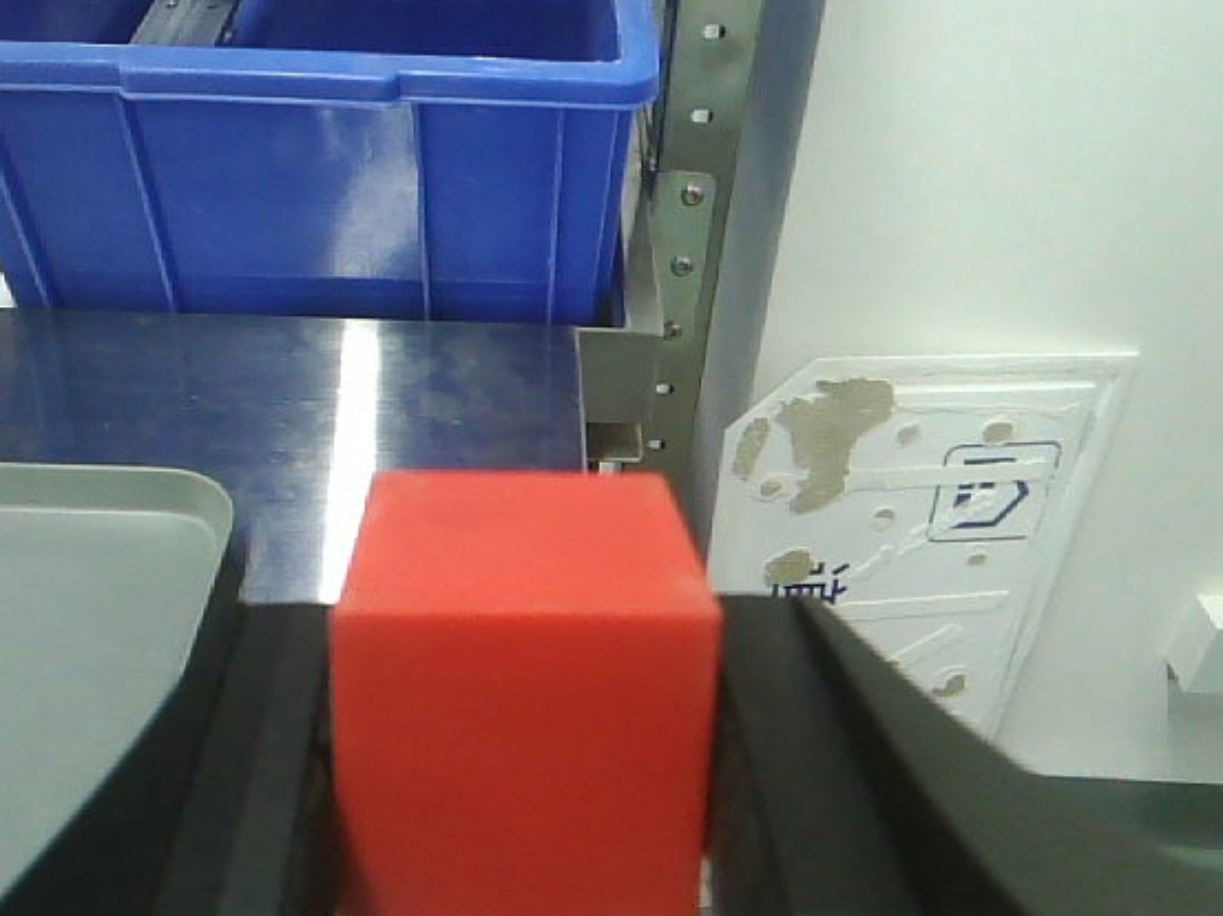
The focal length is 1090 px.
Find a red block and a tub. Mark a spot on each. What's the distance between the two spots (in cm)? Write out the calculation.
Red block: at (527, 691), depth: about 8.6 cm
Tub: at (284, 136), depth: about 50.3 cm
Gap across the image: about 17.4 cm
Depth gap = 50.3 - 8.6 = 41.7 cm
Total distance = sqrt(gap across the image^2 + depth gap^2) = sqrt(17.4^2 + 41.7^2) = 45.2 cm
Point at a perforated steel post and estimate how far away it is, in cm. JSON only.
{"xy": [693, 193], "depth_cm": 66.5}
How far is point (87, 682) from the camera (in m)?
0.36
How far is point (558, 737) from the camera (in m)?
0.09
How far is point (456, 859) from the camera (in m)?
0.09
